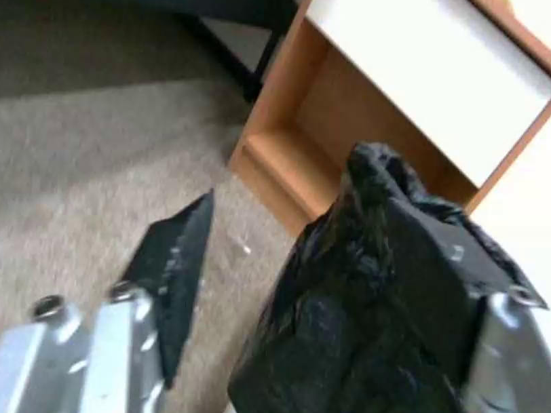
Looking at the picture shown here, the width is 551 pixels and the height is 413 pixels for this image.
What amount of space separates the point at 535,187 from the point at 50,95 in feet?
3.56

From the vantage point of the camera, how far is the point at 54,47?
614 mm

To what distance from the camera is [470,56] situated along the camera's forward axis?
0.50 metres

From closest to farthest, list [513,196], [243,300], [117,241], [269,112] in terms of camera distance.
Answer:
[117,241], [243,300], [269,112], [513,196]

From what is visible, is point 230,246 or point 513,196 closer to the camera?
point 230,246

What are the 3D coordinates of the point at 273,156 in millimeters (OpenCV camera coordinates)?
(-4, -81, 718)

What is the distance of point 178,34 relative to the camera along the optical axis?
1.03 meters

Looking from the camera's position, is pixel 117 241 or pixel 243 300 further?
pixel 243 300

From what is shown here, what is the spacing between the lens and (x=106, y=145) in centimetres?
53.9

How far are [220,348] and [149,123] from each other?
15.00 inches

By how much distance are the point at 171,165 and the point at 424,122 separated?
0.45 metres

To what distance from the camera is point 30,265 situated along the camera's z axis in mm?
357

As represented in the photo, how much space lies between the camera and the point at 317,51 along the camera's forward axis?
80.2 cm

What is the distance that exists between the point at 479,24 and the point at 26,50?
73.5cm

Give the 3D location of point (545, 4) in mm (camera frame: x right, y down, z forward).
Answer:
(618, -347, 758)

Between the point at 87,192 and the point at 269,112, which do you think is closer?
the point at 87,192

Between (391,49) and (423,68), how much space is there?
2.21 inches

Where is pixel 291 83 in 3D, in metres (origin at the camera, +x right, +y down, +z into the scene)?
(0.036, -0.209, 0.747)

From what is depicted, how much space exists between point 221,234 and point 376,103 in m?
0.53

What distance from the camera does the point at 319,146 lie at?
950mm

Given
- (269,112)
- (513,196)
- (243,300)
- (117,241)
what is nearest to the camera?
(117,241)

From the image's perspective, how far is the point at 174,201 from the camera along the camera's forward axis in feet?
1.82

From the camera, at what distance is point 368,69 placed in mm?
566
